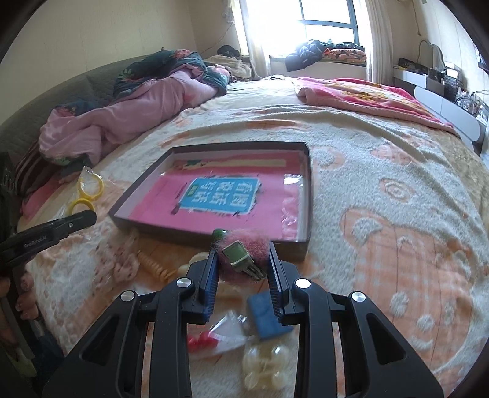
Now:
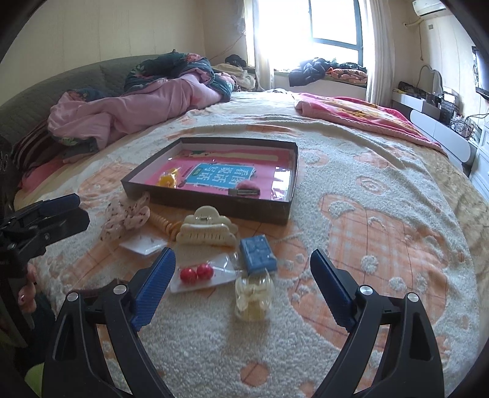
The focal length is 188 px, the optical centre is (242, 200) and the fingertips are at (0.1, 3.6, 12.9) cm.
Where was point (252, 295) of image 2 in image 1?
[263, 371]
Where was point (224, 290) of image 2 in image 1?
[232, 356]
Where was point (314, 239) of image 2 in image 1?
[338, 278]
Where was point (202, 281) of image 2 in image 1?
[206, 350]
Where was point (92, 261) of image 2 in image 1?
[90, 313]
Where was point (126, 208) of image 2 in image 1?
[115, 251]
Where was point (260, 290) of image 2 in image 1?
[273, 365]
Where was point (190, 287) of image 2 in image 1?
[194, 356]
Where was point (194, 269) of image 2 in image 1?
[196, 338]
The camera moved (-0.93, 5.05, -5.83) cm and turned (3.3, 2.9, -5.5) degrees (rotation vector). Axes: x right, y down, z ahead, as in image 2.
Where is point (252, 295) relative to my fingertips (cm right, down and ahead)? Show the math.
Match in image 1: (263, 371)
Lens distortion: too large to triangulate
Estimated depth ≈ 14.7 cm
Right of the camera ≈ 0.9 cm
Down from the camera ≈ 8.1 cm
Offset = (right, down, depth) - fingertips = (0.9, 8.1, 14.7) - (0.1, 3.6, 12.9) = (0.8, 4.5, 1.8) cm
Is that point where the fingertips would close? no
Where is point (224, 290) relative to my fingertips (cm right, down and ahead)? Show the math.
Match in image 1: (232, 356)
Lens distortion: too large to triangulate
Estimated depth ≈ 17.3 cm
Right of the camera ≈ -1.8 cm
Down from the camera ≈ 9.0 cm
Offset = (right, down, depth) - fingertips = (-1.8, 9.0, 17.3) - (0.1, 3.6, 12.9) = (-1.9, 5.4, 4.4) cm
Is that point where the fingertips would close? no
